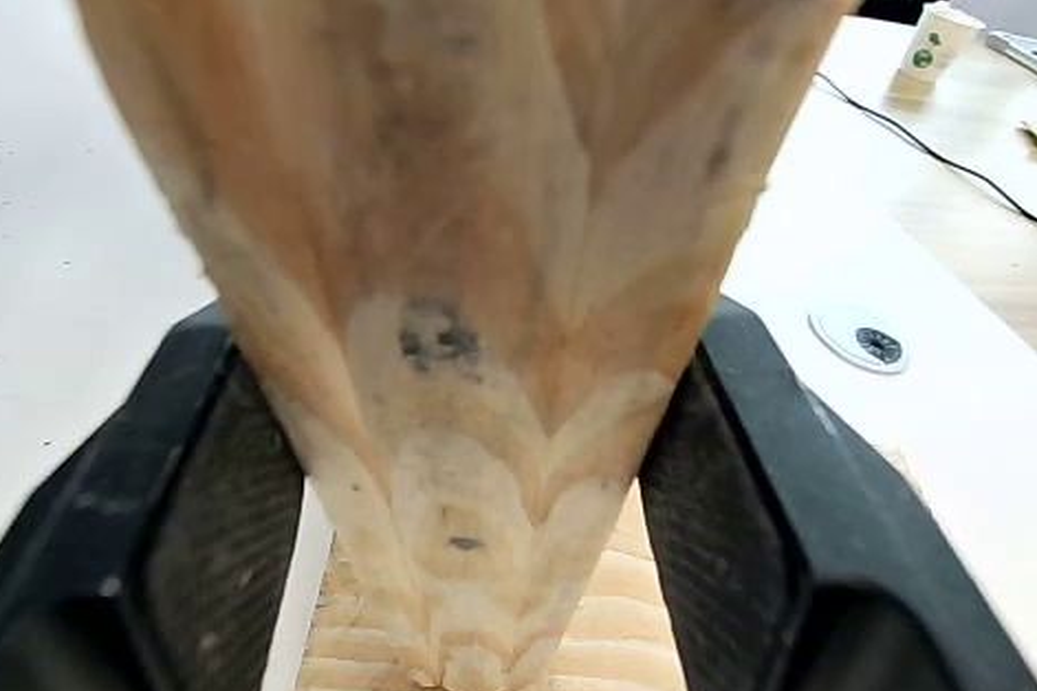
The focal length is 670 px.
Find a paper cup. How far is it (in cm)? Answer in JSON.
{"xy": [943, 34], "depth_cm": 75.2}
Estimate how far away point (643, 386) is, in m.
0.063
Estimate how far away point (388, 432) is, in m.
0.066
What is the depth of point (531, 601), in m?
0.092
